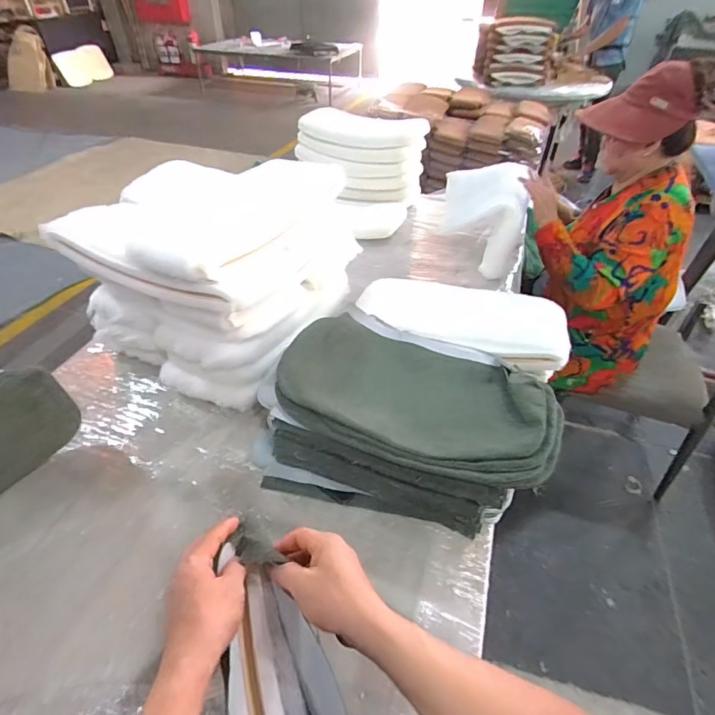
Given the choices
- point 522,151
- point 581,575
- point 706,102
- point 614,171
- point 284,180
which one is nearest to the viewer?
point 284,180

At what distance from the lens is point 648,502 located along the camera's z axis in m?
1.599

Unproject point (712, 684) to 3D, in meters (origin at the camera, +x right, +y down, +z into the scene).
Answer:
(0.943, 0.866, 1.181)

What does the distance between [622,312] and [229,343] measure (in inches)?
43.85

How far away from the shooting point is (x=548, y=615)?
1359mm

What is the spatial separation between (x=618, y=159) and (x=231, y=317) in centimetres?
112.2

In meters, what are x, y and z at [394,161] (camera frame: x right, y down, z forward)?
(0.126, -0.672, 1.527)

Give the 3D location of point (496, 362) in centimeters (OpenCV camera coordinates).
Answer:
(26.1, 1.0, 83.6)

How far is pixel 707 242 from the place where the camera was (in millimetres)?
2165

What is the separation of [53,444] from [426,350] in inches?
28.49

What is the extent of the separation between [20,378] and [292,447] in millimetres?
451

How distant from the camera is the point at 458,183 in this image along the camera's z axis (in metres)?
1.367

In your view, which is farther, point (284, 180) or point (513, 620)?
point (513, 620)

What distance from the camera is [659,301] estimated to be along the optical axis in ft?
4.151

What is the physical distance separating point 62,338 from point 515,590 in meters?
2.396

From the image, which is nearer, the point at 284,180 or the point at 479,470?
the point at 479,470

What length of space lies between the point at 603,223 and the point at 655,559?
3.646 feet

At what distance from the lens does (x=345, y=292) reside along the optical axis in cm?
112.7

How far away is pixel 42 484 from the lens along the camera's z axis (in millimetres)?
812

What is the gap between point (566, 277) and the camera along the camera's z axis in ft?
4.022

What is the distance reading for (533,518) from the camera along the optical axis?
1.557 m

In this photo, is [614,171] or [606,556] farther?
[606,556]

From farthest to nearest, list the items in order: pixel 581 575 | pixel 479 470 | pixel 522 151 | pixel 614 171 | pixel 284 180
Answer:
pixel 522 151
pixel 581 575
pixel 614 171
pixel 284 180
pixel 479 470
